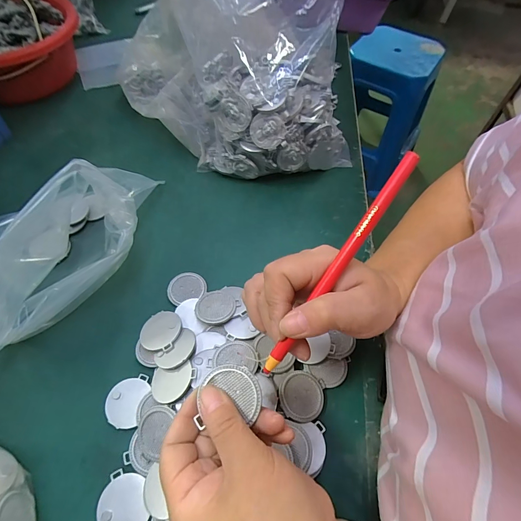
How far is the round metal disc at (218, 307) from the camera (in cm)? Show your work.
Edge pixels: (194, 307), (236, 307)
Real span across the view ≈ 4.2 cm
Span in the image = 236 − 194 = 42 px
Focal length ≈ 320 px
Distance = focal length × real span ÷ span in the image = 320 × 4.2 ÷ 42 = 32.0 cm
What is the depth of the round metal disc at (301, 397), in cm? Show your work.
Edge pixels: (302, 370), (302, 423)
Real span across the view ≈ 4.6 cm
Span in the image = 423 − 370 = 53 px
Distance = focal length × real span ÷ span in the image = 320 × 4.6 ÷ 53 = 27.8 cm
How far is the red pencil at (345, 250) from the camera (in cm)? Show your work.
Edge pixels: (415, 153), (265, 373)
Real span across the view ≈ 16.4 cm
Span in the image = √((415 − 265)² + (373 − 153)²) = 266 px
Distance = focal length × real span ÷ span in the image = 320 × 16.4 ÷ 266 = 19.7 cm
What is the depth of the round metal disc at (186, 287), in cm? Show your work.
Edge pixels: (167, 294), (205, 280)
Real span across the view ≈ 4.3 cm
Span in the image = √((205 − 167)² + (294 − 280)²) = 40 px
Distance = focal length × real span ÷ span in the image = 320 × 4.3 ÷ 40 = 34.4 cm
